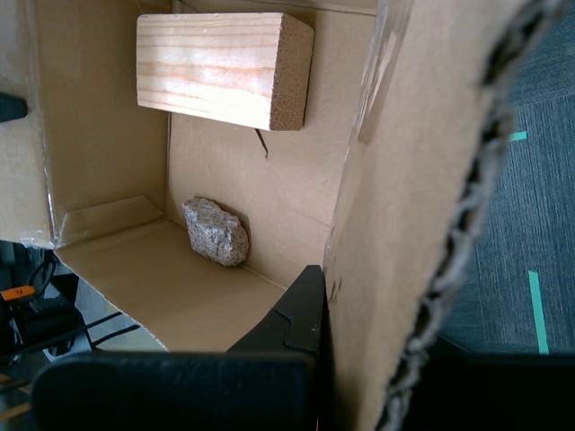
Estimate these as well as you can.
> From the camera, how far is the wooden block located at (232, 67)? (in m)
The camera is 0.198 m from the wooden block located at (232, 67).
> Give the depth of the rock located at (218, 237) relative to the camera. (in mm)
I'd estimate 276 mm.
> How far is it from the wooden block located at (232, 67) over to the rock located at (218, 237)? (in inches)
approx 5.1 in
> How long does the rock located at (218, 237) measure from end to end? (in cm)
6.4 cm end to end.
